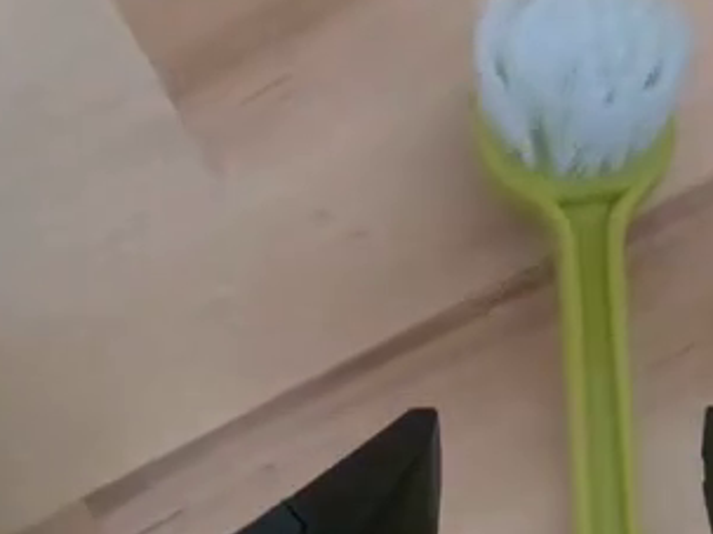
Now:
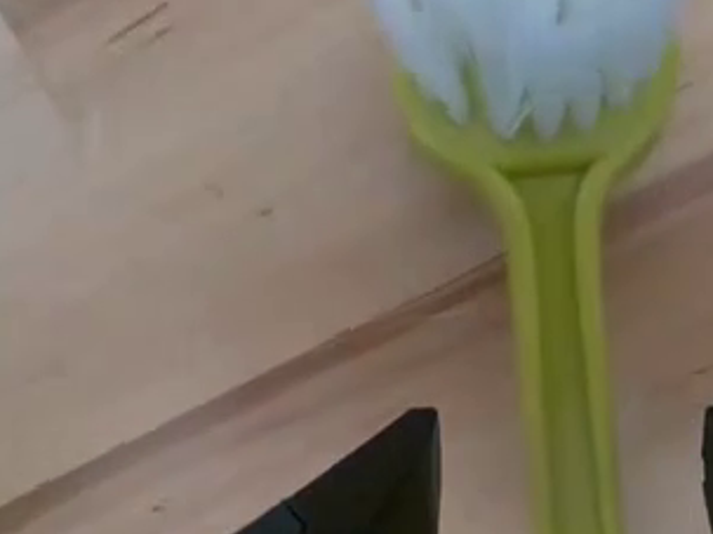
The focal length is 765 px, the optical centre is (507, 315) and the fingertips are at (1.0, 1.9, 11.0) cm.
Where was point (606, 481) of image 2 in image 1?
[626, 445]
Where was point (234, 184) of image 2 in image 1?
[340, 211]
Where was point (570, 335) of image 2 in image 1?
[601, 319]
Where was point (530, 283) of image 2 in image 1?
[575, 285]
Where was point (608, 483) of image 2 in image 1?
[628, 447]
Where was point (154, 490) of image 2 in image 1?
[259, 456]
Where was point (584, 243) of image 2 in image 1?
[614, 255]
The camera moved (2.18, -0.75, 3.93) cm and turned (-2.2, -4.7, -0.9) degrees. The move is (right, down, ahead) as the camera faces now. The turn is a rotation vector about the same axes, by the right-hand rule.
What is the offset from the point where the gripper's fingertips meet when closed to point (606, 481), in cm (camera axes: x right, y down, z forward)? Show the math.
In image 1: (626, 445)
Lens distortion: small
Corrected for the turn = (626, 445) rotated by (2.2, 4.7, 0.9) degrees = (688, 419)
Disparity in x = 688 - 606 = 82 px
Pixels from centre = 688 - 507 = 181 px
Depth = (focal length * move right - pixels from centre * move ahead) / disparity = (765 * 2.18 - 181 * 3.93) / 82 = (1667.7 - 711.33) / 82 = 956.37 / 82 = 11.7 cm
Right of the camera = (x - centre x) * depth / focal length = (606 - 507) * 11.7 / 765 = 1.5 cm
Down from the camera = (y - centre y) * depth / focal length = (481 - 315) * 11.7 / 765 = 2.5 cm
From the fingertips = (right, down, depth) - fingertips = (1.5, 2.5, 11.7) - (1.0, 1.9, 11.0) = (0.5, 0.6, 0.7) cm
Between the fingers? yes
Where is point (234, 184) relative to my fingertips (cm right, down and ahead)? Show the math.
In image 1: (340, 211)
Lens distortion: small
Corrected for the turn = (340, 211) rotated by (2.2, 4.7, 0.9) degrees = (406, 180)
Disparity in x = 406 - 234 = 172 px
Pixels from centre = 406 - 507 = -101 px
Depth = (focal length * move right - pixels from centre * move ahead) / disparity = (765 * 2.18 - (-101) * 3.93) / 172 = (1667.7 - (-396.93)) / 172 = 2064.63 / 172 = 12.0 cm
Right of the camera = (x - centre x) * depth / focal length = (234 - 507) * 12.0 / 765 = -4.3 cm
Down from the camera = (y - centre y) * depth / focal length = (184 - 315) * 12.0 / 765 = -2.1 cm
From the fingertips = (right, down, depth) - fingertips = (-4.3, -2.1, 12.0) - (1.0, 1.9, 11.0) = (-5.3, -4.0, 1.0) cm
Between the fingers? no
